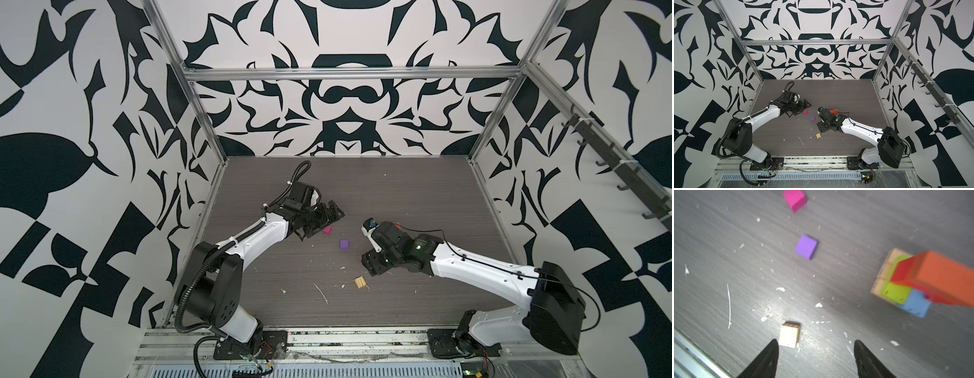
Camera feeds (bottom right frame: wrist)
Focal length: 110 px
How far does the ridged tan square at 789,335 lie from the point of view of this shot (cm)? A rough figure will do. approximately 18 cm
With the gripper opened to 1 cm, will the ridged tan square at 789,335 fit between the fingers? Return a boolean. false
